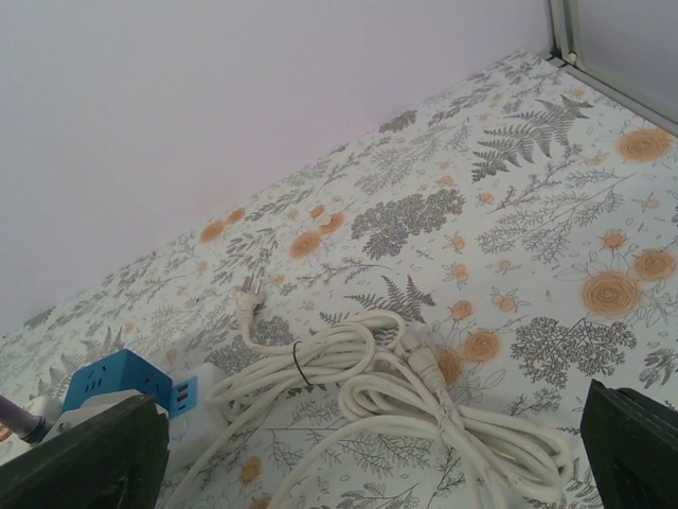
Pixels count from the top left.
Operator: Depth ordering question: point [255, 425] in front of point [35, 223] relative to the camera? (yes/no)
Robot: yes
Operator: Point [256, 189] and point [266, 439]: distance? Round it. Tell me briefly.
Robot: About 38 centimetres apart.
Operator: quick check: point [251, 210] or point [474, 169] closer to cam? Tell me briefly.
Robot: Looks like point [474, 169].
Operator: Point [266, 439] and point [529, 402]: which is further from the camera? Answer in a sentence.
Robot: Point [266, 439] is further.
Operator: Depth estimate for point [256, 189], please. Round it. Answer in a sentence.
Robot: The camera is 67 centimetres from point [256, 189].
